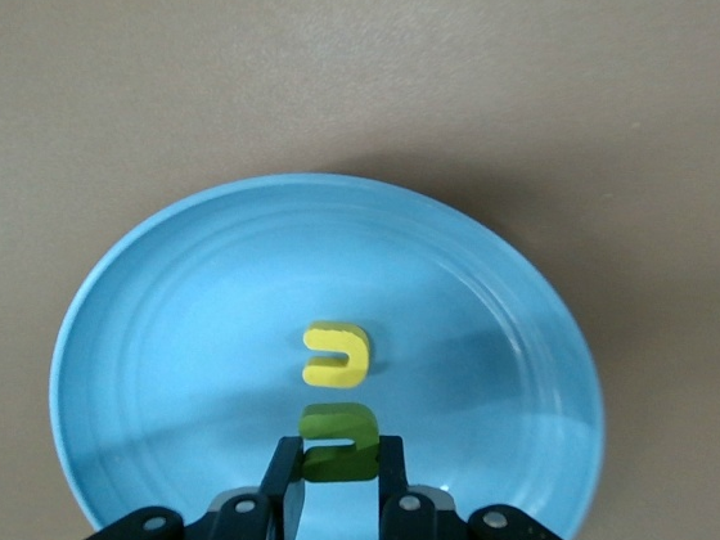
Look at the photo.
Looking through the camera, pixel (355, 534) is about 208 millimetres away.
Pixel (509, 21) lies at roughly 157 millimetres from the camera.
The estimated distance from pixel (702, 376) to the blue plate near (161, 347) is 208 millimetres.
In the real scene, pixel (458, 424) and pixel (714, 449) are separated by 106 millimetres, point to point.
